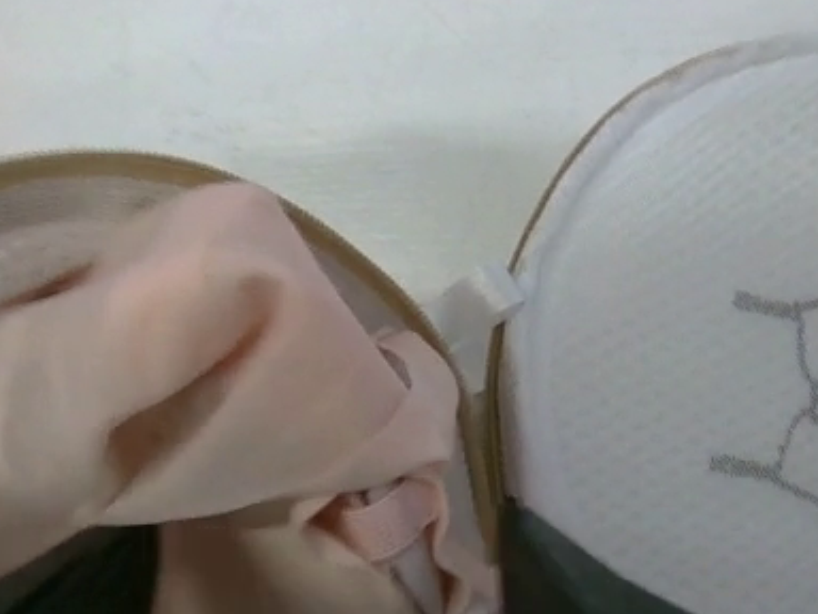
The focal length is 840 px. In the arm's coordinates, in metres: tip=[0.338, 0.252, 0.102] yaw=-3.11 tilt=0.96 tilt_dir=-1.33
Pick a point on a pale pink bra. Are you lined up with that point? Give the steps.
Pale pink bra: pixel (190, 382)
Spot straight below the gripper: (324, 526)
Error right in the image ≈ -0.005 m
Error up in the image ≈ 0.021 m
Image right, in the arm's axes = (cos(yaw), sin(yaw)) = (cos(-3.11), sin(-3.11)) = (-1.000, -0.032)
Image up, in the arm's axes = (-sin(yaw), cos(yaw)) = (0.032, -1.000)
Move = error right × image right + error up × image up = -0.005 × (-1.000, -0.032) + 0.021 × (0.032, -1.000) = (0.006, -0.021) m
Target = tip + move = (0.338, 0.252) + (0.006, -0.021) = (0.344, 0.231) m
Length of the move = √(0.006² + (-0.021)²) = 0.022 m
Lined up (within 0.02 m)? 0.022 ≥ 0.02, so no
